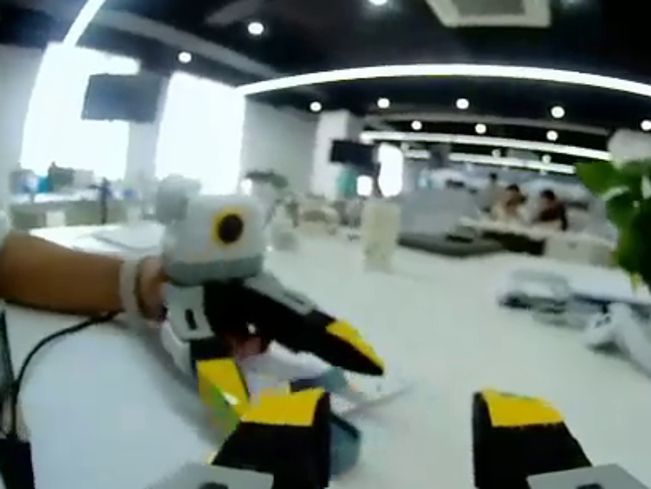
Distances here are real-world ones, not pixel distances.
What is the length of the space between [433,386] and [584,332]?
25.5 centimetres

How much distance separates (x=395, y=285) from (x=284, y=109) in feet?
20.046

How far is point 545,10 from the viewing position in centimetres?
178.8

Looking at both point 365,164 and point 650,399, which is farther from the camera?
point 365,164

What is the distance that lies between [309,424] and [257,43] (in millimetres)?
5022

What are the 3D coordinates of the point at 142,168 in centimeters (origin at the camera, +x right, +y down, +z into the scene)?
(-257.5, -100.9, 411.0)

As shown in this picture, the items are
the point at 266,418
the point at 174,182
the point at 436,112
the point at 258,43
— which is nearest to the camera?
the point at 266,418

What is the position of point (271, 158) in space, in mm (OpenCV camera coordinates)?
(-1007, -1525, 5932)

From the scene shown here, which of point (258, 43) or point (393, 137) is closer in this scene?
point (258, 43)

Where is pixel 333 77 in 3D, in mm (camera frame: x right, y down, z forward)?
(32, -2531, 4728)

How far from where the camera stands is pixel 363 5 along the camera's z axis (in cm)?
285.7

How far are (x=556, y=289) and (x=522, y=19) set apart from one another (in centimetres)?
286.2

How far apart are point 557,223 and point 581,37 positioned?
2.145 meters

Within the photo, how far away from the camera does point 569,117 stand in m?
4.180

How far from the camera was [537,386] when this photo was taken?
23.0cm

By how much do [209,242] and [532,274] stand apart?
18.63 inches

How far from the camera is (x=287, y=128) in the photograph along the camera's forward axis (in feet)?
20.086

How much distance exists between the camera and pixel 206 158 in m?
4.941

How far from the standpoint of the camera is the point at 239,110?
5.297m

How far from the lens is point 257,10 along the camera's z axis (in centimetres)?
317.2

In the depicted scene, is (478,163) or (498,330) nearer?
(498,330)

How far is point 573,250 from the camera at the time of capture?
2281mm

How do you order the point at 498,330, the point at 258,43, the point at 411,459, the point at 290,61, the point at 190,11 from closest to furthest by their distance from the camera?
1. the point at 411,459
2. the point at 498,330
3. the point at 190,11
4. the point at 258,43
5. the point at 290,61
